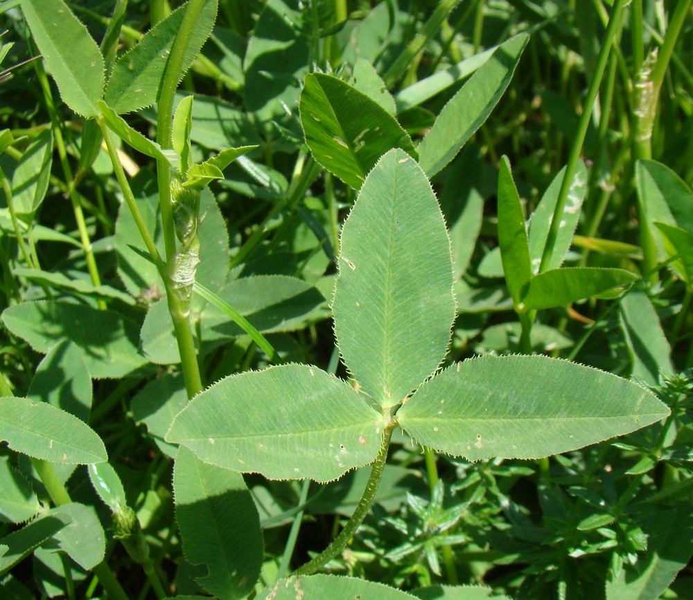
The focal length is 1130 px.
Relative to the camera, is the green stem @ 70,182 nearer than point 75,402? (Y/N)
Answer:
N
Relative to the camera, is point 204,319 nearer than the green leaflet @ 525,408? (Y/N)
Answer:
N
Find the distance between the green leaflet @ 525,408 and the thick stem @ 357,511. (in cm)
Answer:
about 3.0 centimetres
How much distance separates the camera from the thick stem @ 357,511 in cm?
Answer:
about 16.8 centimetres
Please determine how far apart the green stem @ 70,182 and point 212,418 are. (in cm)
Answer:
about 9.5 centimetres
Say the depth of point 597,427. (in cm)
Answer:
about 15.4 centimetres
From the camera, how far is point 212,418 in cm?
Answer:
about 15.5 centimetres
